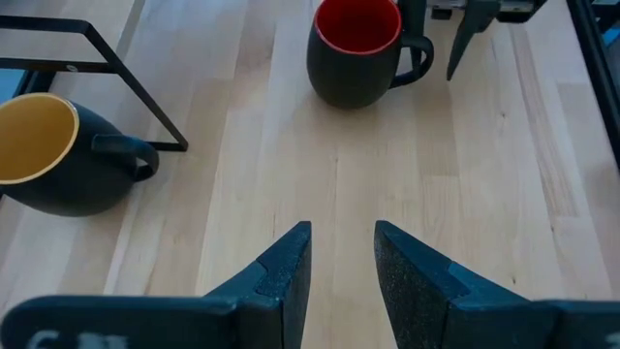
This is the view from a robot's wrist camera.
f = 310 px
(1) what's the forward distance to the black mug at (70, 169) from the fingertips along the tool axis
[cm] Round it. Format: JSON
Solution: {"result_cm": 15}
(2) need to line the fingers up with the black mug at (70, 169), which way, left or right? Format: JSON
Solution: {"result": "left"}
